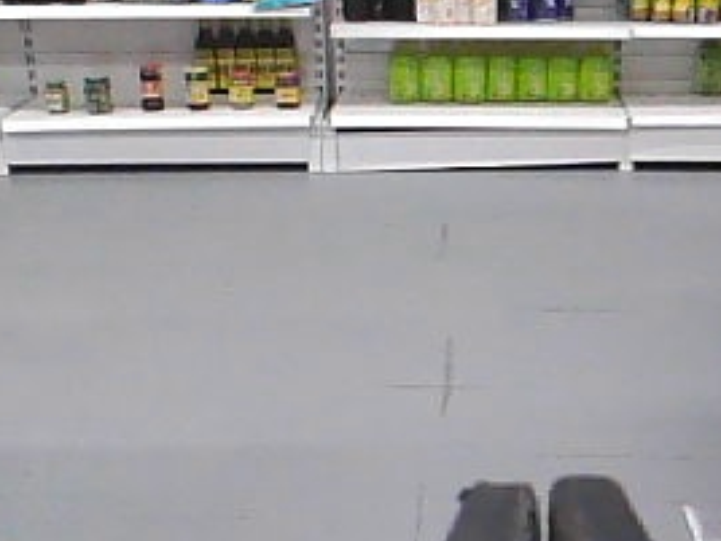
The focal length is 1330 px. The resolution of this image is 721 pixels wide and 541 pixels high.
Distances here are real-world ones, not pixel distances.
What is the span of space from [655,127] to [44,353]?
1924mm

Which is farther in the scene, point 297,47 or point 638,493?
point 297,47

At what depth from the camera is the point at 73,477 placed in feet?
7.29

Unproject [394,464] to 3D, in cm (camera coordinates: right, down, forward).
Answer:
(5.5, 31.9, 221.0)

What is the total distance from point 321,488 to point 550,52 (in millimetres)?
2186

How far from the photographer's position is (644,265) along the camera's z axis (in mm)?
3084

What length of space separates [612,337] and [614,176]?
1223 millimetres

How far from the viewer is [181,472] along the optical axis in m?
2.21

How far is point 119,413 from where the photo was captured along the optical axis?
2.44 metres

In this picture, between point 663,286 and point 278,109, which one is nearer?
point 663,286

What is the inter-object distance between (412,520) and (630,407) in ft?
1.76

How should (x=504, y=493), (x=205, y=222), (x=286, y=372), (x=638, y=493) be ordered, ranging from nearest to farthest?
(x=504, y=493) < (x=638, y=493) < (x=286, y=372) < (x=205, y=222)

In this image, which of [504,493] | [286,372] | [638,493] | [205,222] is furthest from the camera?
[205,222]

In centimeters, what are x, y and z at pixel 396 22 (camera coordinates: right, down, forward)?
(10.4, -72.4, 389.3)

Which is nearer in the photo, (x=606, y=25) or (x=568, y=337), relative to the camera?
(x=568, y=337)

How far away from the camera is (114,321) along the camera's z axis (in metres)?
2.86

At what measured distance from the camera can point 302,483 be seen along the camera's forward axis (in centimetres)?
215.6

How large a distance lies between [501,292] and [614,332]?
13.10 inches

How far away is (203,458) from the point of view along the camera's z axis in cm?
225.2

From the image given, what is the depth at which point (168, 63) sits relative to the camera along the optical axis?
4.22 meters

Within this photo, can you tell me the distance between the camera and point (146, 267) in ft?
10.46

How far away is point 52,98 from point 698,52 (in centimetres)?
194.0

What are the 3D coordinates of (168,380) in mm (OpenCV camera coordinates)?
(-355, 206, 2564)
